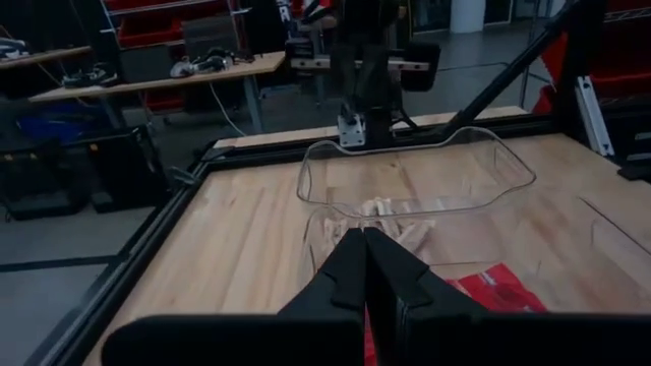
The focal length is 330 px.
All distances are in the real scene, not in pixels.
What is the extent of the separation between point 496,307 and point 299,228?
10.68 inches

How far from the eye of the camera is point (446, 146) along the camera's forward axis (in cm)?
65.6

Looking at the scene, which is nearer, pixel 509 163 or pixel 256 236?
pixel 256 236

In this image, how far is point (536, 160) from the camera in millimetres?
568

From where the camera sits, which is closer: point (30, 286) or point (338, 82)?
point (338, 82)

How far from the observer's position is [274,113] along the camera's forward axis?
3.297 meters

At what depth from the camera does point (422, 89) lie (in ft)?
1.380

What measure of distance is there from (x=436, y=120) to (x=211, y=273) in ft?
1.949

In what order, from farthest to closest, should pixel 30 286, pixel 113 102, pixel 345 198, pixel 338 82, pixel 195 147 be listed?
pixel 195 147
pixel 113 102
pixel 30 286
pixel 345 198
pixel 338 82

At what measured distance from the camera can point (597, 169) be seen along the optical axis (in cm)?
51.8

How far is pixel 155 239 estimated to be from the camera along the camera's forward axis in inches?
18.97

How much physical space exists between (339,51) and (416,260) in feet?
1.126

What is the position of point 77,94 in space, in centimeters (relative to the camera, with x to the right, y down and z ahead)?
(-172.4, -63.6, 224.7)

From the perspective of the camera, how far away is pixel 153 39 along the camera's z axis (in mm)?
2951

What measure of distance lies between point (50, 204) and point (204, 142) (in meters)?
1.240

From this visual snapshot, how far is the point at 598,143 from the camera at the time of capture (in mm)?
565

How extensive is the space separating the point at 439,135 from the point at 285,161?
318mm

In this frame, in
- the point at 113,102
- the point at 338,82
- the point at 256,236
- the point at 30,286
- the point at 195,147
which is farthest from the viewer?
the point at 195,147

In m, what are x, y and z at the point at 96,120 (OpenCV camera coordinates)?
(-1.838, -0.522, 2.589)

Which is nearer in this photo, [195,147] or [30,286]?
[30,286]

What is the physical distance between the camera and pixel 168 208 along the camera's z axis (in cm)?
54.8

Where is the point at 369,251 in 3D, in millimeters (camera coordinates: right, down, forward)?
(11, 17, 86)

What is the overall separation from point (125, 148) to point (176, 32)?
1.424m
